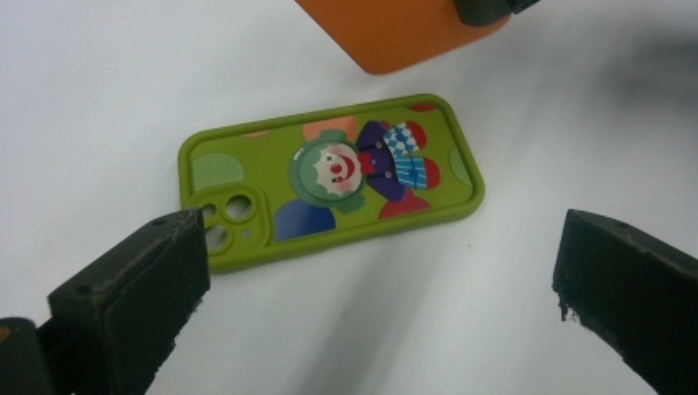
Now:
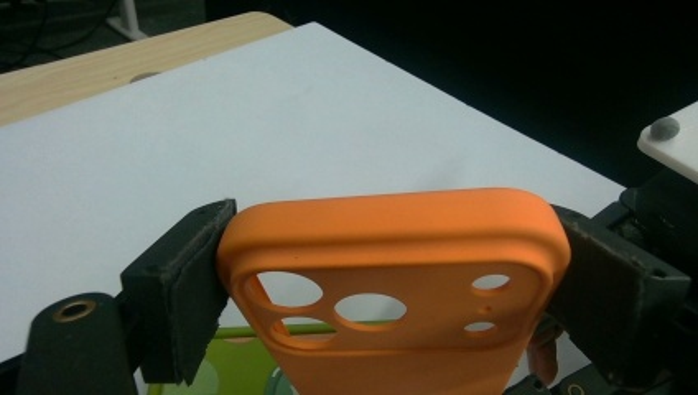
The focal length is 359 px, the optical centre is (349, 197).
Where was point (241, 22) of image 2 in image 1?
out of view
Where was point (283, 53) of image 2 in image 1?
out of view
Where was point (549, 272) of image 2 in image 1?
moved
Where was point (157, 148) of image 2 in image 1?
out of view
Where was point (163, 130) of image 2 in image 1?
out of view
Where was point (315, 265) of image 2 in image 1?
moved
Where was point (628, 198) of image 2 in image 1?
moved
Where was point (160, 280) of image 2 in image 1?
on the gripper
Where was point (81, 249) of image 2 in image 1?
[84, 84]
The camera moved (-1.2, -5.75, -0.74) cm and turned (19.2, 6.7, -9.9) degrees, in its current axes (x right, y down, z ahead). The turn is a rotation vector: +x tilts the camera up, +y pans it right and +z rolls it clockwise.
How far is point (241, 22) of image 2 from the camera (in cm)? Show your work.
Match in image 1: out of view, so can't triangulate
Depth ~ 50.3 cm
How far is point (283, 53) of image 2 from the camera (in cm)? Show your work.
Match in image 1: out of view, so can't triangulate
Depth ~ 42.6 cm
